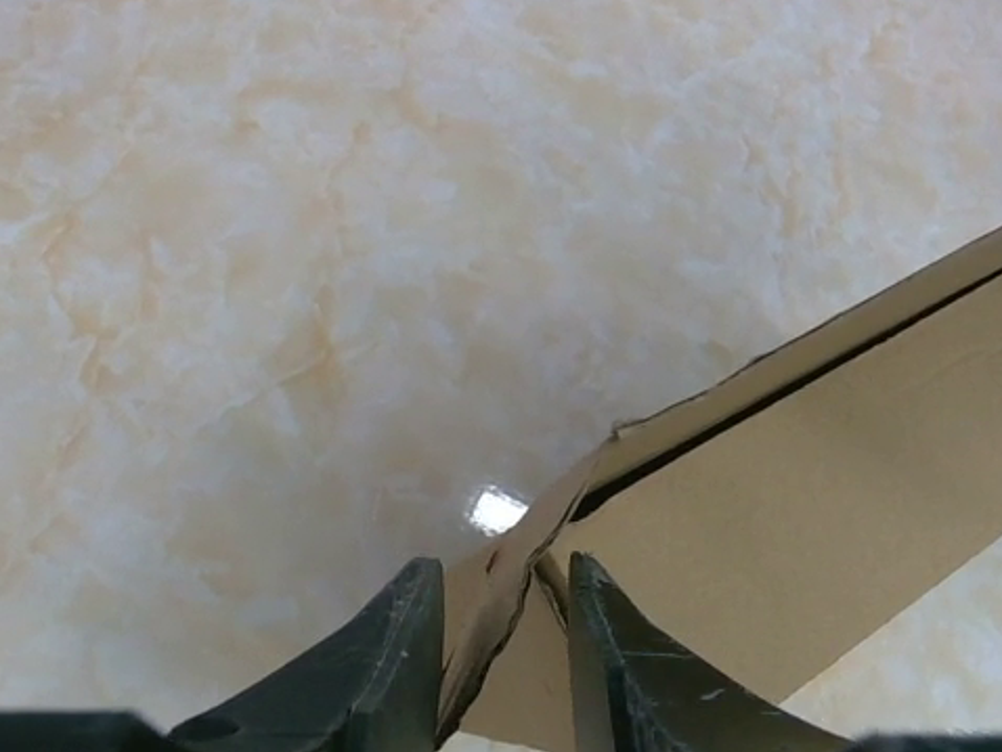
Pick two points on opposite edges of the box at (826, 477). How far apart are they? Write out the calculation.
Physical size ≈ 7.2 cm
Opposite edges: (758, 358), (901, 607)
Apparent size = √((901 - 758)² + (607 - 358)²) = 287 px
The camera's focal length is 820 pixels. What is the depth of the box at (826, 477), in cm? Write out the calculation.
Distance from the camera = focal length · physical size / apparent size = 820 · 7.2 / 287 = 20.6 cm
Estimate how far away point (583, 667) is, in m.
0.110
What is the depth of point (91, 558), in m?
0.327
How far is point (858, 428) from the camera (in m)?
0.208
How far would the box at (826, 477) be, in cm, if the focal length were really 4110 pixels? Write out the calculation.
Distance from the camera = focal length · physical size / apparent size = 4110 · 7.2 / 287 = 103.1 cm
